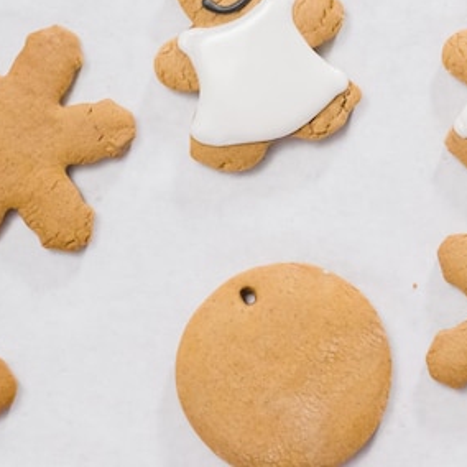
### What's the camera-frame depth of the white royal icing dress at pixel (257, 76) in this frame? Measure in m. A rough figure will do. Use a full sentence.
The white royal icing dress at pixel (257, 76) is at a depth of 0.61 m.

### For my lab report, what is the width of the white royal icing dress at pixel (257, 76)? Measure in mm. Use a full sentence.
A gripper closing on the white royal icing dress at pixel (257, 76) needs an opening of about 51 mm.

